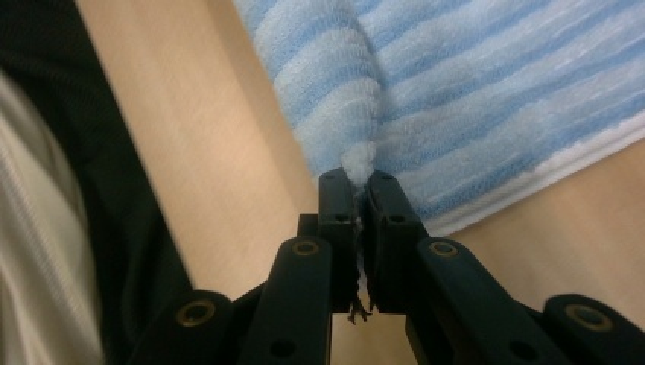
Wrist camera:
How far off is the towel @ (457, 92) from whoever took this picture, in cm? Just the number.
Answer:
14.1
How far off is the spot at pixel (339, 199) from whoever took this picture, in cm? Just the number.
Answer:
8.9
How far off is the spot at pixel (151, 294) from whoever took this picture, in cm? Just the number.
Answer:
17.1
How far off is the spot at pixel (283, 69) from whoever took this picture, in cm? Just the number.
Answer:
12.5
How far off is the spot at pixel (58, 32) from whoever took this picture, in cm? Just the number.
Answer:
18.8
